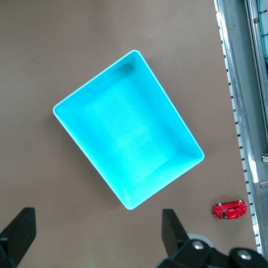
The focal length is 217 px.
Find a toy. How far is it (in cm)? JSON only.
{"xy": [229, 209], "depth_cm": 65.9}
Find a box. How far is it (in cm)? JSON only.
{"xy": [127, 145], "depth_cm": 62.5}
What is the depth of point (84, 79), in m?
0.585
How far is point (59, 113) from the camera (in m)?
0.529
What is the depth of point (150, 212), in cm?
67.1
